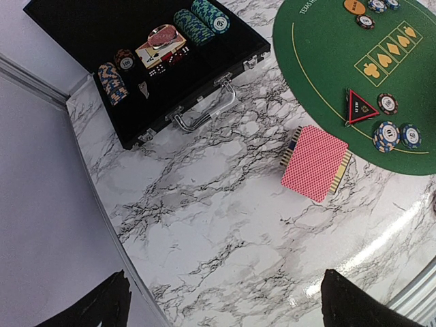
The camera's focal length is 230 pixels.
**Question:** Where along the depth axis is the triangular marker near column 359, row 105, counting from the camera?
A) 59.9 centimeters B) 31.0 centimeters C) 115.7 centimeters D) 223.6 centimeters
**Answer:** B

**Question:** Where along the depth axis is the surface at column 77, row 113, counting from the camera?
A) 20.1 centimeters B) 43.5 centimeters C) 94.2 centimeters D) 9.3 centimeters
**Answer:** B

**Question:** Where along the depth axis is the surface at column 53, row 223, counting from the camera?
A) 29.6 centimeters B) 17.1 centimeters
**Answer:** A

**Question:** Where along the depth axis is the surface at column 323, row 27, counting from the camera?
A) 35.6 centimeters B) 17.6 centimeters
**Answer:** A

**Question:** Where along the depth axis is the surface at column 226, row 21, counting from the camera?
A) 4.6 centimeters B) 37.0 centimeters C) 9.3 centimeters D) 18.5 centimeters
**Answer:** B

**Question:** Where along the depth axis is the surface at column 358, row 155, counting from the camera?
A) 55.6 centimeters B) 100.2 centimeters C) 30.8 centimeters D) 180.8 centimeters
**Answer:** C

